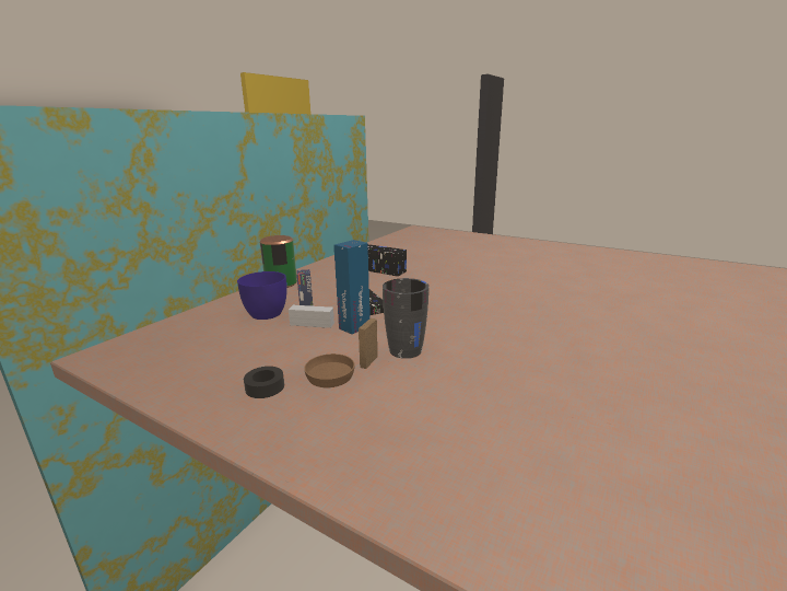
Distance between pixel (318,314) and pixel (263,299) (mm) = 109
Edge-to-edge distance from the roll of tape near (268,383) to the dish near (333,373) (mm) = 30
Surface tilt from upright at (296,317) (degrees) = 0
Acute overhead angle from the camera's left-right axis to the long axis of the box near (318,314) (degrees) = 9
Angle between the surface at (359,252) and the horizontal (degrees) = 89
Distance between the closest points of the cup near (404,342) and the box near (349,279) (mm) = 74
